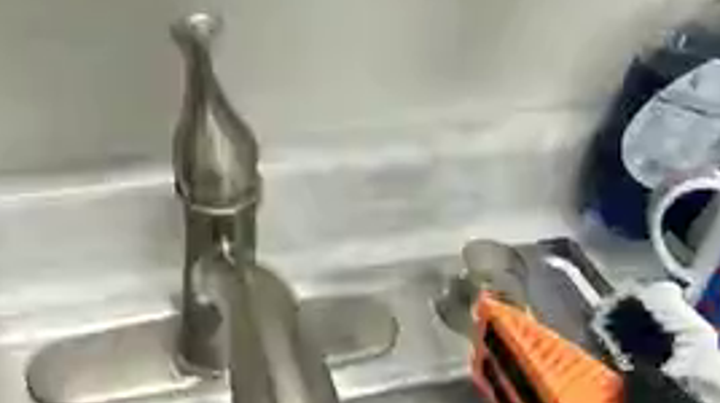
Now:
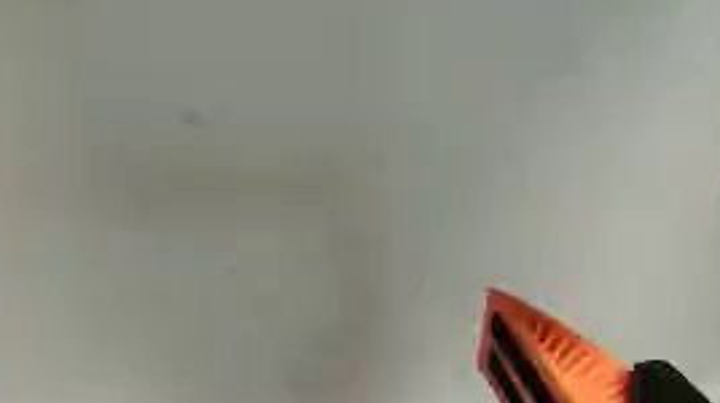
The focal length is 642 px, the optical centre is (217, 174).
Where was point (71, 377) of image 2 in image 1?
out of view
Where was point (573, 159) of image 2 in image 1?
out of view
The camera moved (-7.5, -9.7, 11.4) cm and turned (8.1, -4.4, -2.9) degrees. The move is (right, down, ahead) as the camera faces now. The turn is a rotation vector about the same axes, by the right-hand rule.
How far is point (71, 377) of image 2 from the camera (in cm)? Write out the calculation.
In image 1: out of view, so can't triangulate
Estimated depth ≈ 31.1 cm
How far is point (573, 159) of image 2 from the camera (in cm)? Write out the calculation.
In image 1: out of view, so can't triangulate
Estimated depth ≈ 26.5 cm
